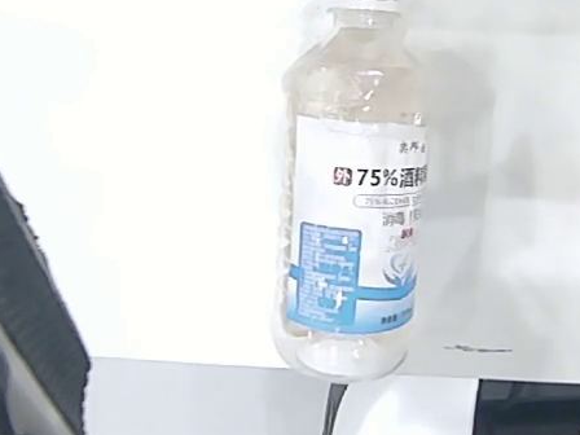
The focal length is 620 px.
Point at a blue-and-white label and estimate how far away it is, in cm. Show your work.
Pixel: (356, 185)
Endpoints: (347, 332), (364, 123)
Apparent span = sqrt((364 - 347)**2 + (332 - 123)**2) = 210 px
Actual span ~ 8.7 cm
Depth = focal length * actual span / apparent span = 620 * 8.7 / 210 = 25.7 cm
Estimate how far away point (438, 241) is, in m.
0.321
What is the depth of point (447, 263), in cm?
32.5
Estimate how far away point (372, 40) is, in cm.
25.9
